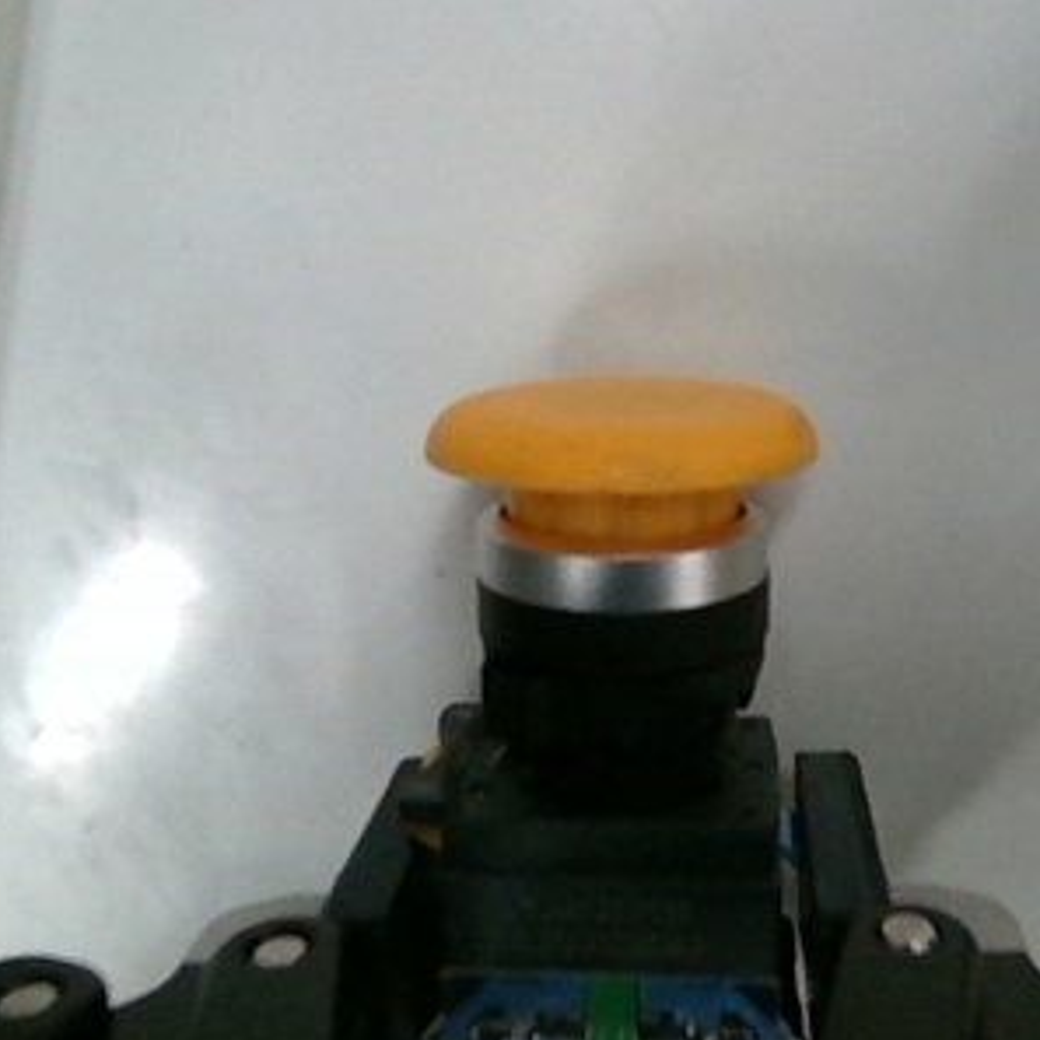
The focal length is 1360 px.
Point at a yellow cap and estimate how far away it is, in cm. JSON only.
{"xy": [604, 463], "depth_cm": 13.1}
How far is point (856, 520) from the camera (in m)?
0.17
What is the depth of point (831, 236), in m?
0.16
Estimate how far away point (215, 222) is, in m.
0.17
